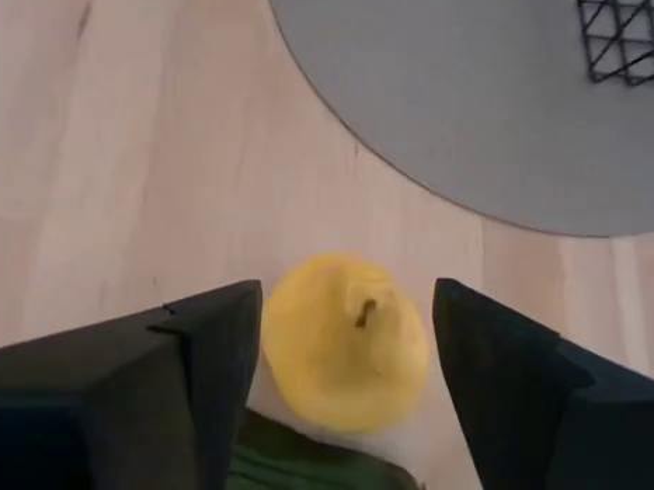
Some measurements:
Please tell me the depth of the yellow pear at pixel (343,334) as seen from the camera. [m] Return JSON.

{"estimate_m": 0.154}

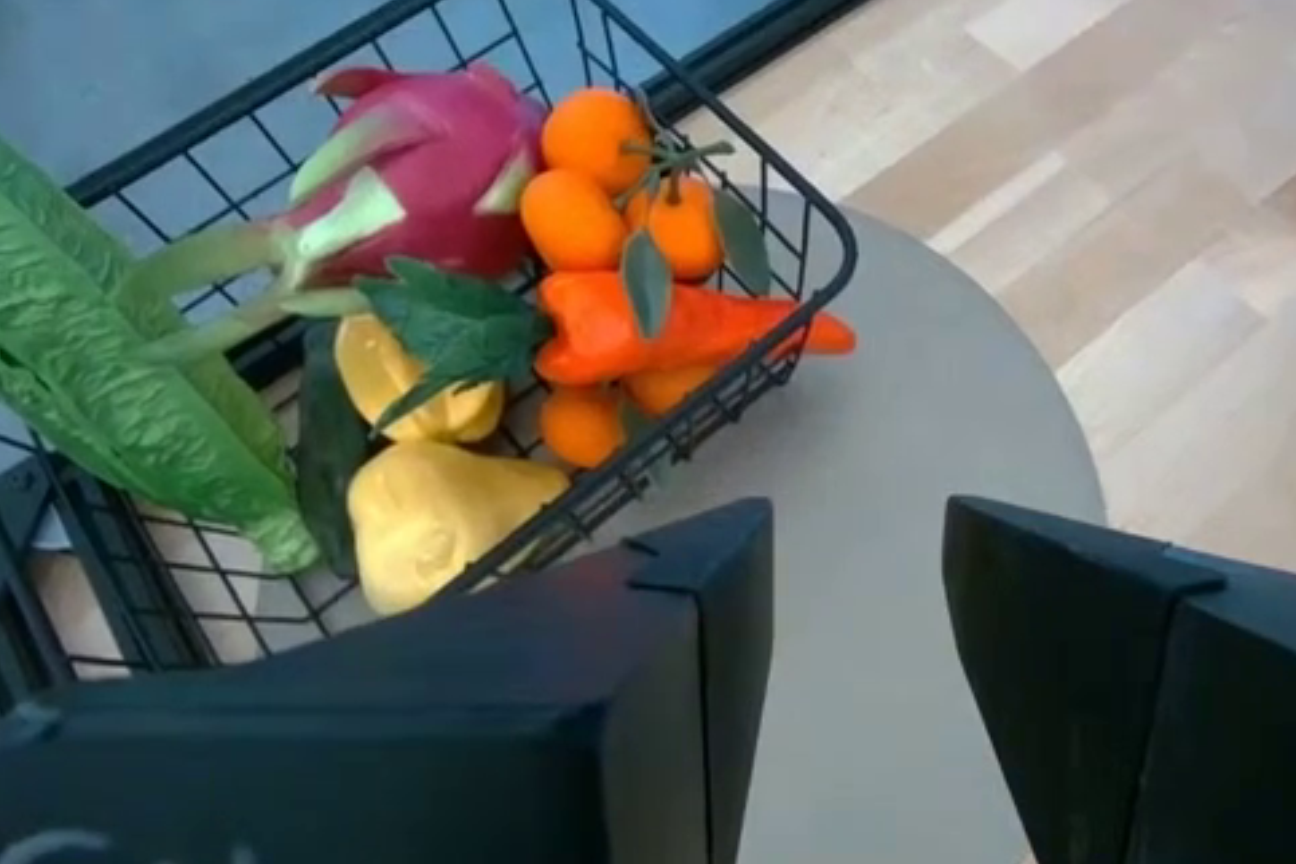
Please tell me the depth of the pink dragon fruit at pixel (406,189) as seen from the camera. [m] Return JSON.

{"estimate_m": 0.311}

